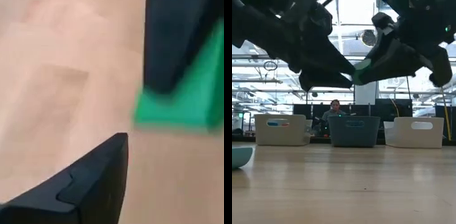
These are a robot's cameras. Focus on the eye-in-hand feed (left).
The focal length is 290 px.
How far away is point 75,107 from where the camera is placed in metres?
0.258

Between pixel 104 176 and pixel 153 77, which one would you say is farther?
pixel 153 77

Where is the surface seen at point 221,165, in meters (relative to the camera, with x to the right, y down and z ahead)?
(0.091, 0.045, 0.232)

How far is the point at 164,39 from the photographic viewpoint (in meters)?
0.095

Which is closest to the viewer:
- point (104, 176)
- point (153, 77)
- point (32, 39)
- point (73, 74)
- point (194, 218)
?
point (104, 176)

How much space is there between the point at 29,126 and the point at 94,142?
0.054 m

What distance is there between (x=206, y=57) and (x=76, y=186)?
59 millimetres

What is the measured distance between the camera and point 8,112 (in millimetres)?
250

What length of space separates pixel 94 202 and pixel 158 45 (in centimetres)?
5.5

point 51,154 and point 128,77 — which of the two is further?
point 128,77

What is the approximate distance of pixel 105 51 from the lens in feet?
0.992

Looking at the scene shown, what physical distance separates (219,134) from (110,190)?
19.4 cm

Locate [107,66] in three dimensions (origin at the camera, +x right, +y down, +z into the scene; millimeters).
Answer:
(-4, -45, 289)

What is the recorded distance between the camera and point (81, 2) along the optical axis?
350 millimetres

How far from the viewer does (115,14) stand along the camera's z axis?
1.117 feet

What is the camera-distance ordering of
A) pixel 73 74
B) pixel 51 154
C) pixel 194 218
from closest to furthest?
pixel 194 218 → pixel 51 154 → pixel 73 74

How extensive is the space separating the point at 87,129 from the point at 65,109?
2.7 centimetres

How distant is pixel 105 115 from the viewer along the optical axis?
25.5 cm

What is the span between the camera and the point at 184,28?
0.298 feet

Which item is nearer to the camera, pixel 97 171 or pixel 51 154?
pixel 97 171

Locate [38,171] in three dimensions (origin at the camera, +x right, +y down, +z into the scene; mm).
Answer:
(-52, 43, 222)

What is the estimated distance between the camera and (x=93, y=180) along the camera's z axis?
73 mm
